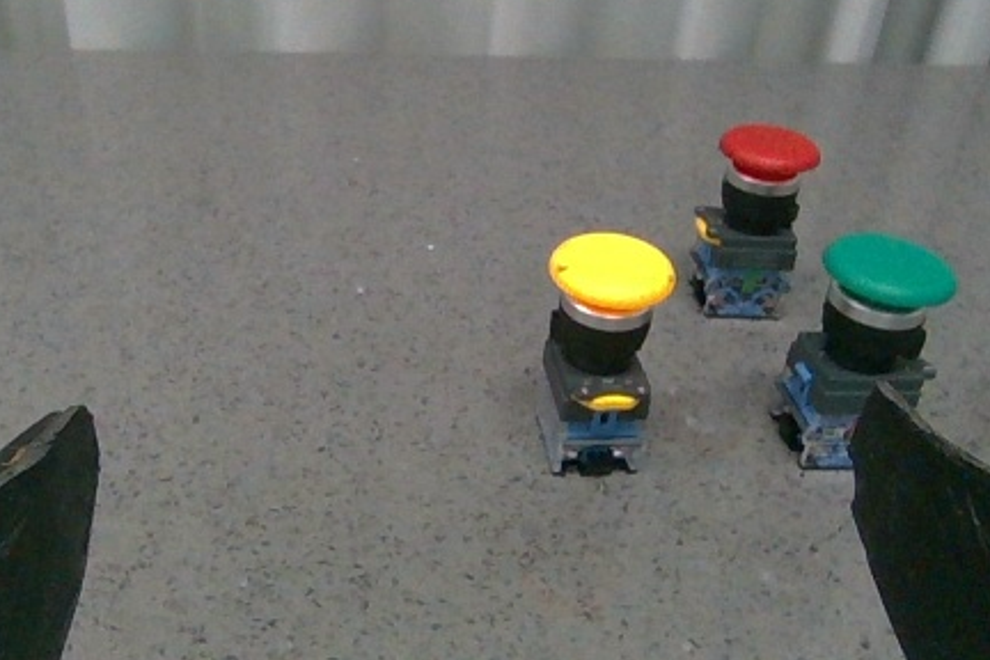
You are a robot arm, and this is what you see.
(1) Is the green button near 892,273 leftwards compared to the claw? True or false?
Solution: false
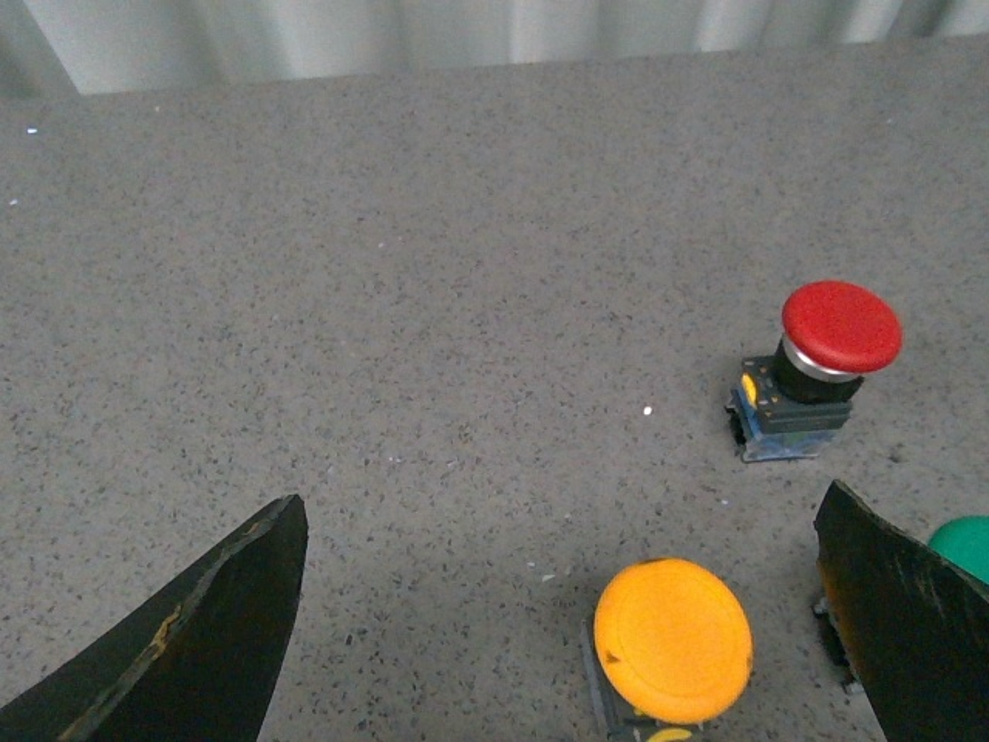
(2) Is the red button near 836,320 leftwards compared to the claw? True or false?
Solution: false
